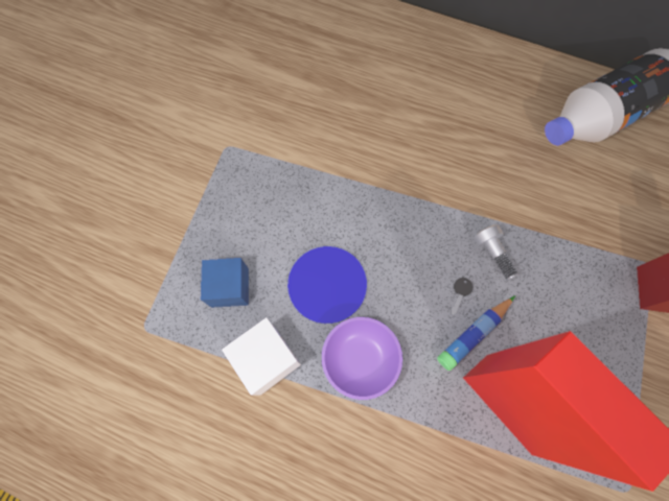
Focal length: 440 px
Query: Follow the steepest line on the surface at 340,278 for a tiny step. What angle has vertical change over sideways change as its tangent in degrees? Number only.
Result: 0
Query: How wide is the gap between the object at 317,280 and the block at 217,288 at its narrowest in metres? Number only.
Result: 0.044
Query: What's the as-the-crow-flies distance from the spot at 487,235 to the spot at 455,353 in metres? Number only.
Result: 0.133
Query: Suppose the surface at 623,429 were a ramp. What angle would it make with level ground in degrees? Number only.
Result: 0
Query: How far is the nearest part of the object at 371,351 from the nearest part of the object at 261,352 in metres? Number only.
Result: 0.023
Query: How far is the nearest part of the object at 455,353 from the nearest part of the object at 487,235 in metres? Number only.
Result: 0.017
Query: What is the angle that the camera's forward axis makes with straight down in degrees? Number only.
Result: 19
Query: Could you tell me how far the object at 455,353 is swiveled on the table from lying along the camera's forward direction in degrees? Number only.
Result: 51
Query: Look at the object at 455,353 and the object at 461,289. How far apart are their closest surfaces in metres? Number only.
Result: 0.020
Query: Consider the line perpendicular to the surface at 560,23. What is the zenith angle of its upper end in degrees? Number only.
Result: 90
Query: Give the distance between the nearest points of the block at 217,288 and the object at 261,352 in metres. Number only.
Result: 0.036
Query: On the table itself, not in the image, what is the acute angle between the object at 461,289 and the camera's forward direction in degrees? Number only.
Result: 37
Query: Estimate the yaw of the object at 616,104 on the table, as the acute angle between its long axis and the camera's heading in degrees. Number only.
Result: 62
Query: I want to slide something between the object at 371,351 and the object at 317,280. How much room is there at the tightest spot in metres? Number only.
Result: 0.013
